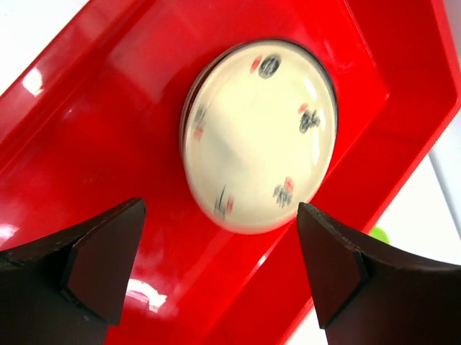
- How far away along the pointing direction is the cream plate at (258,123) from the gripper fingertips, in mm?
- 102 mm from the fingertips.
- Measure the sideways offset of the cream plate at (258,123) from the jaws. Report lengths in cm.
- For the cream plate at (258,123): 2.8 cm to the right.
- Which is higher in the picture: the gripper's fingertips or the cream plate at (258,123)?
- In the picture, the cream plate at (258,123) appears higher than the gripper's fingertips.
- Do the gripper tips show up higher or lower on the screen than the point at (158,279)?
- The gripper tips are higher in the shot.
